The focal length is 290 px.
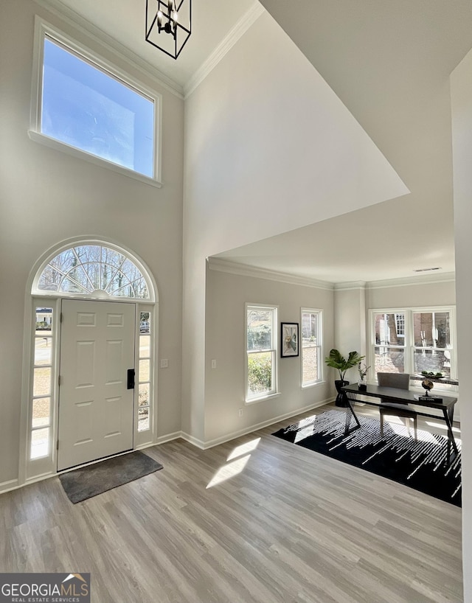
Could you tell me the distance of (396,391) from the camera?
4422 millimetres

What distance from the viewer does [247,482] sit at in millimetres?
3197

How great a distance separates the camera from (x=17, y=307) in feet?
10.4

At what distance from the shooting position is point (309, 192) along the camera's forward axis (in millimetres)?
2934

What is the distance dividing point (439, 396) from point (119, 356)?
4499mm

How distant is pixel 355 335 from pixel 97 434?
17.3ft

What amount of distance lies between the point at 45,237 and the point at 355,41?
354 centimetres

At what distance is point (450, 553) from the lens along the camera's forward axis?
2197 mm

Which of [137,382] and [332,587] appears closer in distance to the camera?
[332,587]

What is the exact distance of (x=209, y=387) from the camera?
4.20 meters

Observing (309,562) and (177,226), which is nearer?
(309,562)

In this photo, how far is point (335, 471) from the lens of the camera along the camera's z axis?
135 inches

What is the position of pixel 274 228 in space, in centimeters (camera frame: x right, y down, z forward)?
(43, -82, 325)

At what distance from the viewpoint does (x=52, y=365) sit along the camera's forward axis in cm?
342

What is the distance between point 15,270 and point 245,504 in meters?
3.43

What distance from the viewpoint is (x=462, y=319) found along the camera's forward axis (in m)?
1.21

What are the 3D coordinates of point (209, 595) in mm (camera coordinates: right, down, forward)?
(-170, 1914, 1885)

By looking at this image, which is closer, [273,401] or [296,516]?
[296,516]

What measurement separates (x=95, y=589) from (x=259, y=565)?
1.13 m

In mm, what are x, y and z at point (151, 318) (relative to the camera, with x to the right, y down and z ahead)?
(-1264, 259, 4332)

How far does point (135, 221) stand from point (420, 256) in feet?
13.7

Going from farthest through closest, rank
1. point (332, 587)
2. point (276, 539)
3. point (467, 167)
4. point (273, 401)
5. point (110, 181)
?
point (273, 401), point (110, 181), point (276, 539), point (332, 587), point (467, 167)

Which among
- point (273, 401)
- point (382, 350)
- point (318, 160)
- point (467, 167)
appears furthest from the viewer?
point (382, 350)
